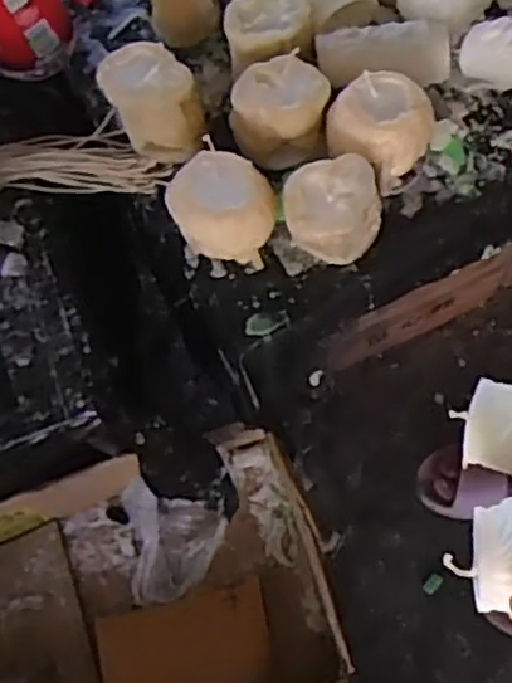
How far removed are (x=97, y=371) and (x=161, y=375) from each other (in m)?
0.834

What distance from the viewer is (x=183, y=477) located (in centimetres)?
83.3

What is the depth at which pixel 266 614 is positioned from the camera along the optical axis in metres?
1.090

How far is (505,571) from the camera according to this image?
1.269ft

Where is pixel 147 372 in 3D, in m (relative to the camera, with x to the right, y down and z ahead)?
(-0.187, 0.051, 1.483)

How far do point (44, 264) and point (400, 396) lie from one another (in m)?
0.810

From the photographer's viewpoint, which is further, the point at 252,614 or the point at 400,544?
the point at 400,544

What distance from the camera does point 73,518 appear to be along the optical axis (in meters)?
1.197

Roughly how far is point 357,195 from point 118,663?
0.778 metres

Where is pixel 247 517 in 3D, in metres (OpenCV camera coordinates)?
(-0.009, 0.227, 1.127)

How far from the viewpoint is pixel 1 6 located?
2.170 ft

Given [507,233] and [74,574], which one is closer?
[507,233]

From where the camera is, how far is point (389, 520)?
4.255 feet

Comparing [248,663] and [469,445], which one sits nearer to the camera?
[469,445]

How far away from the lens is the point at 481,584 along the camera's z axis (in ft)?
1.297

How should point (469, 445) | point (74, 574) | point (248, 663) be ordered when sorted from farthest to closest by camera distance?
point (74, 574)
point (248, 663)
point (469, 445)

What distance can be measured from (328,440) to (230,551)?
0.970 feet

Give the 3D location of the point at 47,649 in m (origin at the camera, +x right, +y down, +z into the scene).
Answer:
(-0.261, 0.385, 1.137)

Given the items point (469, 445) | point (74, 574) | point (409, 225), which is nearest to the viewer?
point (469, 445)

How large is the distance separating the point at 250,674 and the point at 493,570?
0.740 m

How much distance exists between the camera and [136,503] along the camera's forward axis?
116.7cm

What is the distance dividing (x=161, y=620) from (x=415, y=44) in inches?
31.58

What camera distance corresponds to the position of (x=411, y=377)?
137.2cm
